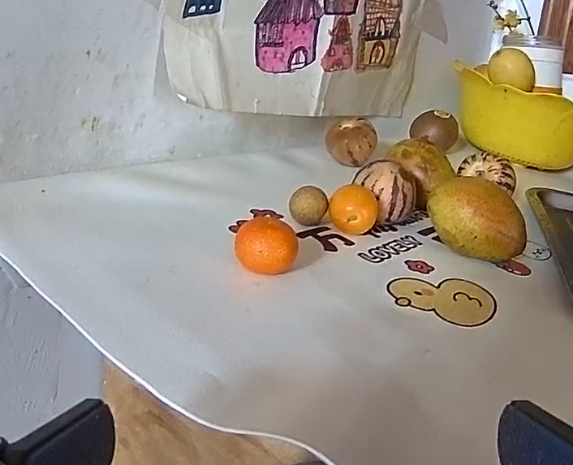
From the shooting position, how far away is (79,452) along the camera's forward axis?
4.35 inches

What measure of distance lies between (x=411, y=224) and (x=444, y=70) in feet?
1.29

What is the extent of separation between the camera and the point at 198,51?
1.483 ft

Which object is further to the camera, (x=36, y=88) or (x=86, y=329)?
(x=36, y=88)

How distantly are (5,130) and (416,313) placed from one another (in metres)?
0.28

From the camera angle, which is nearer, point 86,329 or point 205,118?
point 86,329

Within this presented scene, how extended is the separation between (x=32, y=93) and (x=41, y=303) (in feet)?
0.53

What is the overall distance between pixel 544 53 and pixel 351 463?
2.031 ft

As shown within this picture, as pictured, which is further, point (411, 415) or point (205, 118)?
point (205, 118)

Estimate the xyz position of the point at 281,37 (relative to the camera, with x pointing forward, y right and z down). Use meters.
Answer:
(0.517, -0.005, -0.173)

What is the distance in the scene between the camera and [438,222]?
15.51 inches

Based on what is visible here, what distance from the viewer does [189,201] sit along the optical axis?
0.40 m

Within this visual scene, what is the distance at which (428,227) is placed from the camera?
1.465 ft

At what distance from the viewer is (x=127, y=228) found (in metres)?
0.35

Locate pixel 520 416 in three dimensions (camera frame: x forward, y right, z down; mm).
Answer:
(120, 51, 40)

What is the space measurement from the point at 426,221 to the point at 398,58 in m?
0.28

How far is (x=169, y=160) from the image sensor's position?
1.594 feet

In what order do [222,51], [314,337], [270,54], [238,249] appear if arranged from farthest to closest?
1. [270,54]
2. [222,51]
3. [238,249]
4. [314,337]

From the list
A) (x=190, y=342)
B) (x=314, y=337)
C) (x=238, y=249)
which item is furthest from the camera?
(x=238, y=249)

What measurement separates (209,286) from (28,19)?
215 millimetres

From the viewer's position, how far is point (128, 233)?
342 mm

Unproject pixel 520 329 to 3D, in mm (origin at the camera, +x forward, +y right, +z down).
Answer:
(316, 130, 53)

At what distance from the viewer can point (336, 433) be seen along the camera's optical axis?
214mm
